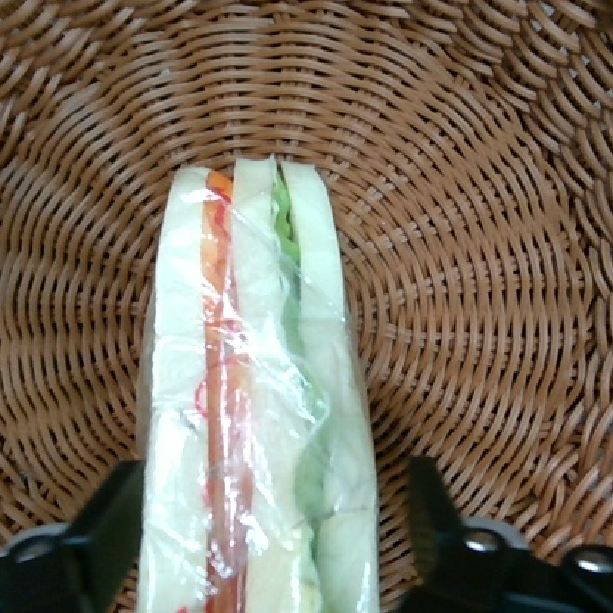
What would it take, sideways and vertically, for the arm to point at the triangular wrapped wedge sandwich at x=251, y=408 (cm)? Number only. Positive means right and down.

[-0.2, -2.6]

